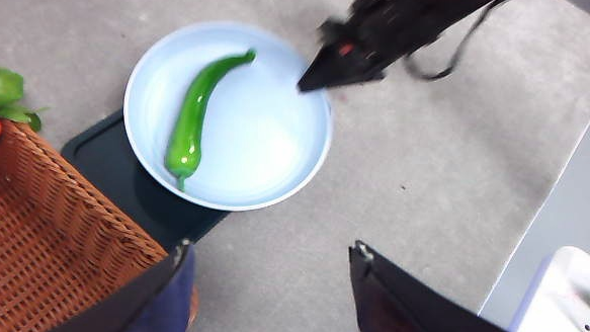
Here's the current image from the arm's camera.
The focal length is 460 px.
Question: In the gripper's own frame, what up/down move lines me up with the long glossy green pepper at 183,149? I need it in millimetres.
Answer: 65 millimetres down

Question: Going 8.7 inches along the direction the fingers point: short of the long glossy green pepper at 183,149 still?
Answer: yes

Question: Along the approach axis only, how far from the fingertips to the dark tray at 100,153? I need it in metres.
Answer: 0.32 metres

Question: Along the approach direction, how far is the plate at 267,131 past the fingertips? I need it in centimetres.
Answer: 36 centimetres

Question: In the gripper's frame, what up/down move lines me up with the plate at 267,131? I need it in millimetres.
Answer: 68 millimetres down

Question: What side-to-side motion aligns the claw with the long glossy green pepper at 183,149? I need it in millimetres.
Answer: 84 millimetres left

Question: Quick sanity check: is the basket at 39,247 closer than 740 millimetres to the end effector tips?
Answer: yes

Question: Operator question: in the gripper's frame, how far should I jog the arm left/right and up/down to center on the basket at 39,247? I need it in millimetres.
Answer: 197 millimetres left / 130 millimetres down

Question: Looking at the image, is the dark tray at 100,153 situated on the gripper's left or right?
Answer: left

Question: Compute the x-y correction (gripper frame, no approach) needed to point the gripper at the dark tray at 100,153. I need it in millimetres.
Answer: 172 millimetres left / 78 millimetres down

